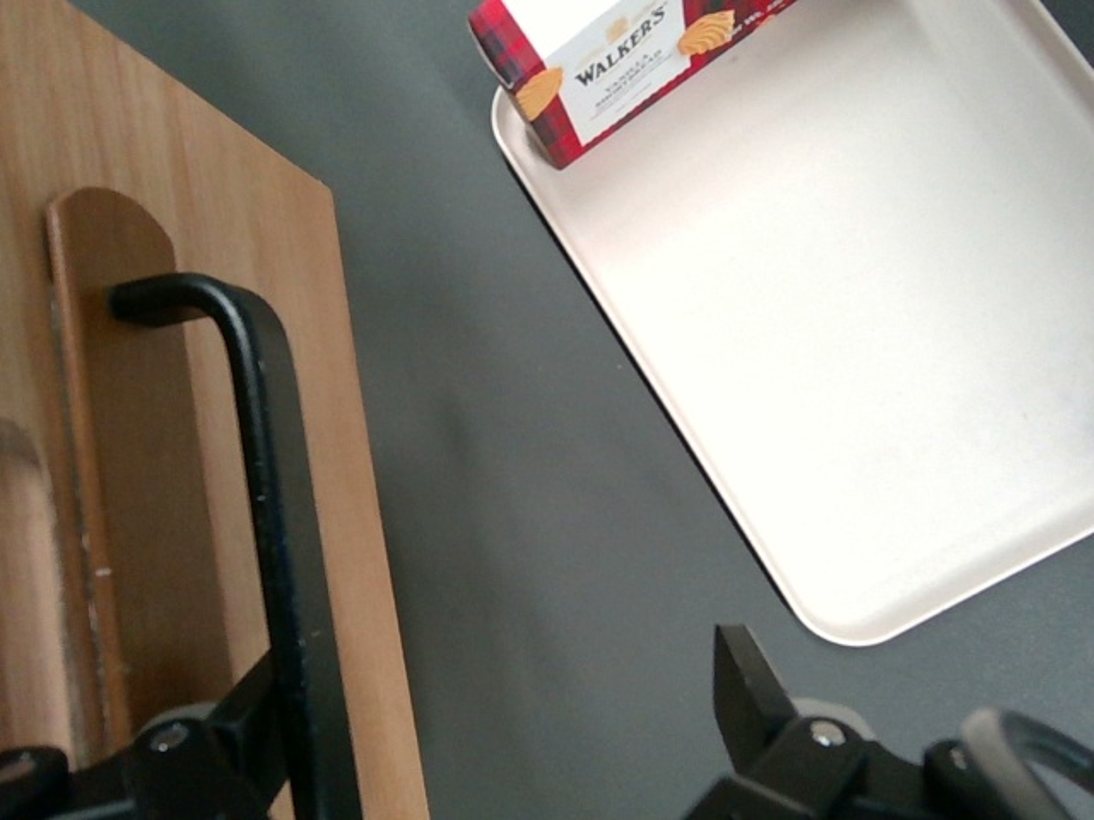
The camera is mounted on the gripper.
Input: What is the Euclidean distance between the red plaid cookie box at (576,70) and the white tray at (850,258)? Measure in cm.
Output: ~17.6 cm
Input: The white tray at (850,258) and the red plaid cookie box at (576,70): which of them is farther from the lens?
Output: the white tray
